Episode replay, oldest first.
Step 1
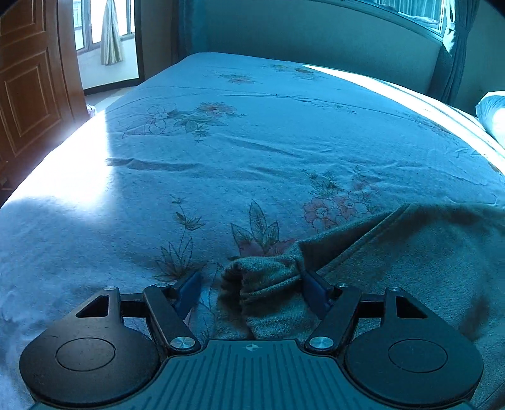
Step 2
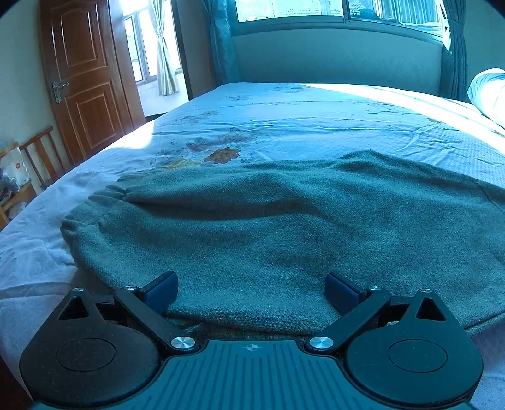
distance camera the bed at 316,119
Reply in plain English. About 45.9 cm from the camera.
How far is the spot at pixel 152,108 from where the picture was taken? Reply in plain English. It's 326.4 cm away.
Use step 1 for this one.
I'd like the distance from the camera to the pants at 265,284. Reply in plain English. The pants at 265,284 sits about 12.4 cm away.
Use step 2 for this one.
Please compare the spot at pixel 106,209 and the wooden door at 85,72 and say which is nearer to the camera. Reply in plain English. The spot at pixel 106,209 is closer to the camera.
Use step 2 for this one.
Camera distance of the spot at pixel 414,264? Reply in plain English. I'd say 14.1 cm.
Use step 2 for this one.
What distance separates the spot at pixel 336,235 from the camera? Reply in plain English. Approximately 17.3 cm.
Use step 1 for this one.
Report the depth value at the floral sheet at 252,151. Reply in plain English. The floral sheet at 252,151 sits about 23.9 cm away.
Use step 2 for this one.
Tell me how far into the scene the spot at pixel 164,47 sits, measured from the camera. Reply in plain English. It's roughly 264.4 cm from the lens.
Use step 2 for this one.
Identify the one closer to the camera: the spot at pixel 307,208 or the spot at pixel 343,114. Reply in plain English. The spot at pixel 307,208 is closer.
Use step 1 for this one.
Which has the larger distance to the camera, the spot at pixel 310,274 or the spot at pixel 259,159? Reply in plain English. The spot at pixel 259,159 lies farther out.
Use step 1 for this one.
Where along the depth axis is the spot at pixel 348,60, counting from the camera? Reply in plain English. About 106.0 cm.
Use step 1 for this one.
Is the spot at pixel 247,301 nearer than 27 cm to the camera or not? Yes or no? yes
